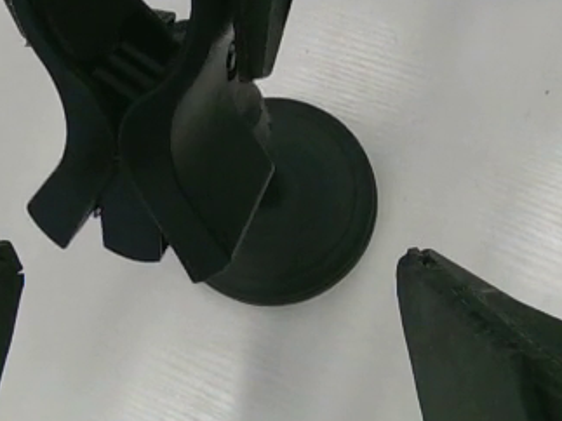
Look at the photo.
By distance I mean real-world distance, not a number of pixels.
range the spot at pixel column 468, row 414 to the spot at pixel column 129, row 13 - 10.6 cm
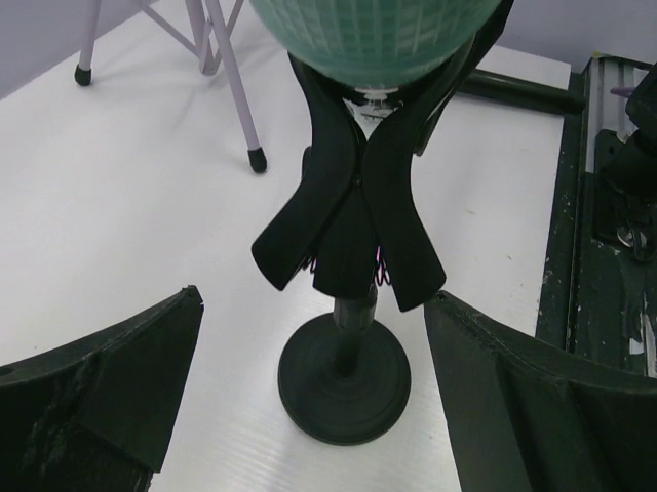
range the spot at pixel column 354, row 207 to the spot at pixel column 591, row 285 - 38.6 cm
